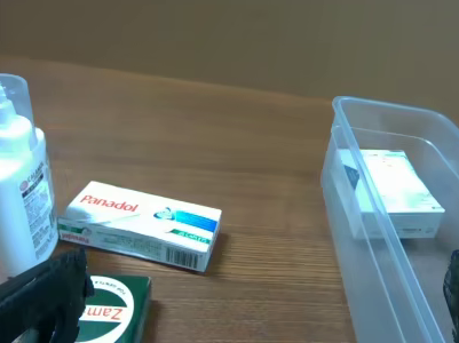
If the green Zam box at x=116, y=309 were slid to the bottle, which way would it move in the image, down or up?
A: up
B: down
A
What horizontal direction in the frame should the green Zam box at x=116, y=309 be shifted so that it lines up with the gripper?
A: right
B: left
A
Compared to the bottle, does the green Zam box at x=116, y=309 lie to the left or the right in this wrist-camera image?
A: left
B: right
B
